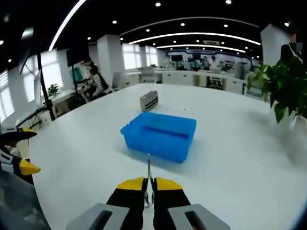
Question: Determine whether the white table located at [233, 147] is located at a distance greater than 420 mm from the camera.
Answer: No.

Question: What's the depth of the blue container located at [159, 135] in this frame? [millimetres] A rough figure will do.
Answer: 325

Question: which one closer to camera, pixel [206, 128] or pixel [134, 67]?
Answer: pixel [206, 128]

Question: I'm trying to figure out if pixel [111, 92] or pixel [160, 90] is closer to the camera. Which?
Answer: pixel [160, 90]

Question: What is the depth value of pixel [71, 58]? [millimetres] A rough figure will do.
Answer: 1419

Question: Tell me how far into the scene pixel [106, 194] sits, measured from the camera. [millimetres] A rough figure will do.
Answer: 160

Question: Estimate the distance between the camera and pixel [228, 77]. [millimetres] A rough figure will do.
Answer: 1965

